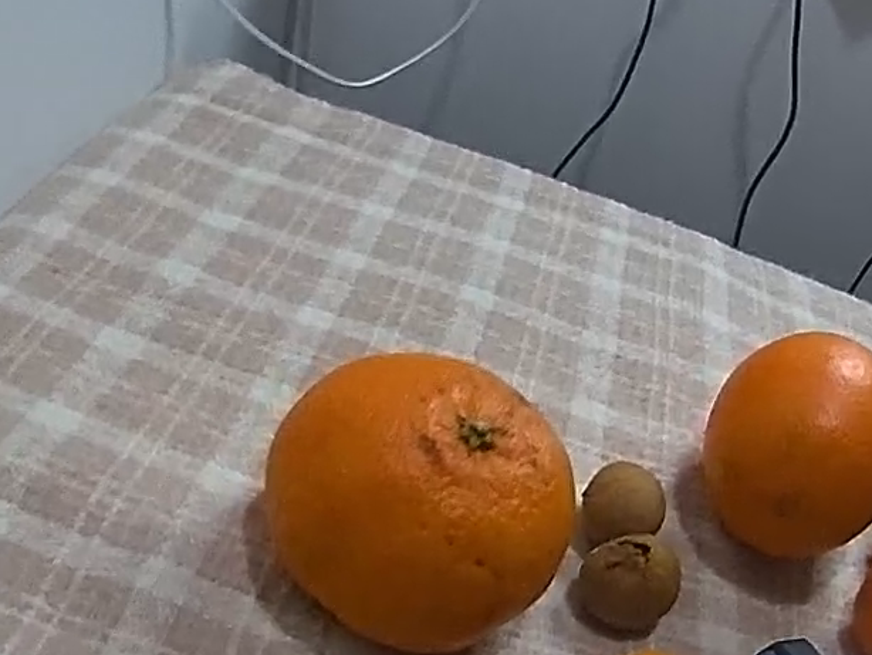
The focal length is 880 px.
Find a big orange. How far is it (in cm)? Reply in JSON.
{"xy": [416, 486], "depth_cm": 18.0}
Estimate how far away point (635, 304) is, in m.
0.337
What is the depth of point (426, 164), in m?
0.382
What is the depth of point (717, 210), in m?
0.575
